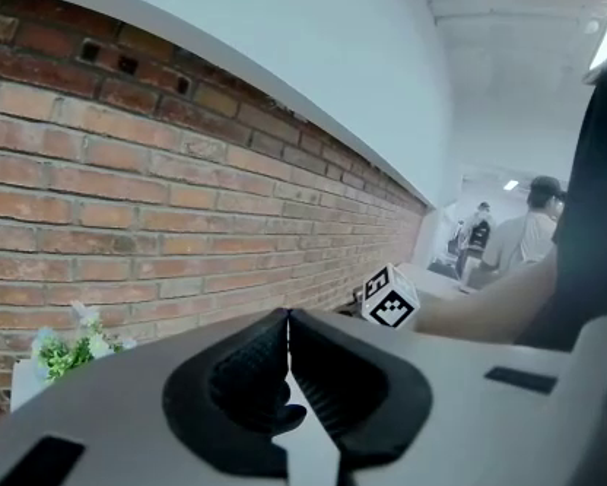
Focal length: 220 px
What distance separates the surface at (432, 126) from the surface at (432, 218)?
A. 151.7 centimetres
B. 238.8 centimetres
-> A
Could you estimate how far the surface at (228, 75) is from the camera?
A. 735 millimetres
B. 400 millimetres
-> B
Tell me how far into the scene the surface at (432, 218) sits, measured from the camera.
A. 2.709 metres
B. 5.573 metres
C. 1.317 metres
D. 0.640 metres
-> A
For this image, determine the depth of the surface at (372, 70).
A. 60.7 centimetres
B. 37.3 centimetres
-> A
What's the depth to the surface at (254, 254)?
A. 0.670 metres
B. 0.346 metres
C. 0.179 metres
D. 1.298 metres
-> A
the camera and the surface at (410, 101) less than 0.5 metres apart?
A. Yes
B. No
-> B
